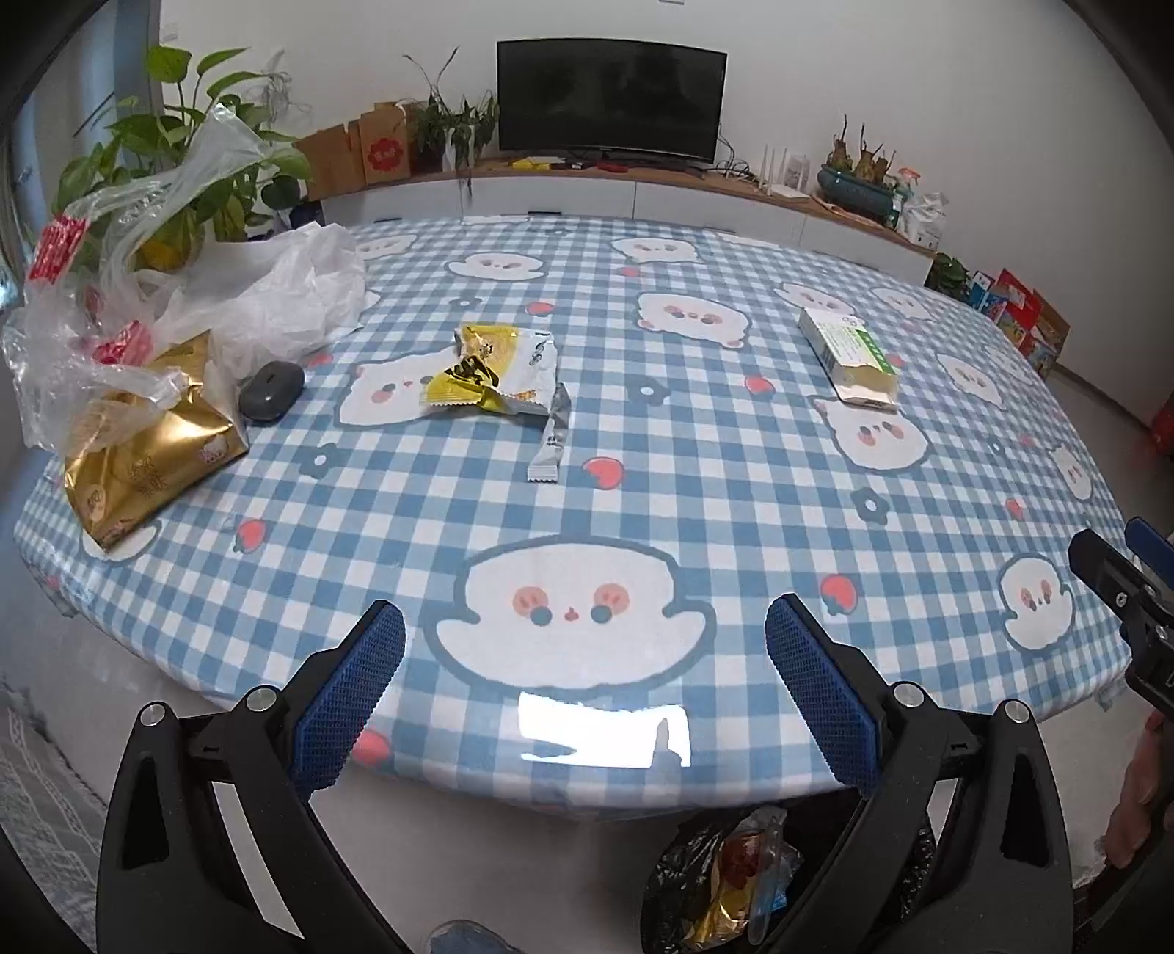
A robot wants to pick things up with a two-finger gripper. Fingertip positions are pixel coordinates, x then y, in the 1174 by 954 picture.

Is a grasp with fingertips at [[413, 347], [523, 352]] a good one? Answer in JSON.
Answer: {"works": false, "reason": "finger_hits_object"}

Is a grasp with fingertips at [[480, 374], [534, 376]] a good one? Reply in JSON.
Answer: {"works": false, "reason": "too_narrow"}

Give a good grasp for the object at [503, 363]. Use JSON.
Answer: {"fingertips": [[445, 360], [566, 368]]}

